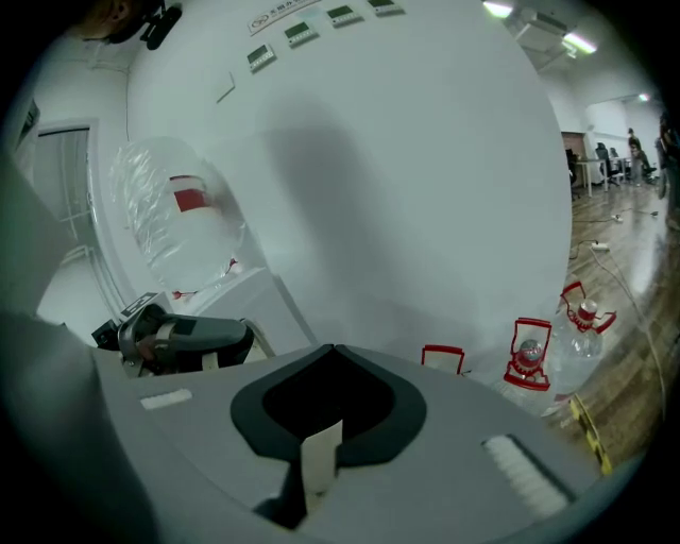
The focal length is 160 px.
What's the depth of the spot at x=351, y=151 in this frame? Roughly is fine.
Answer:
Somewhere near 30 cm.
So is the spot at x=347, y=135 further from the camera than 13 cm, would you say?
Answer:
yes
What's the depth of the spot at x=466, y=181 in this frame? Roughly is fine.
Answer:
27 cm or so.
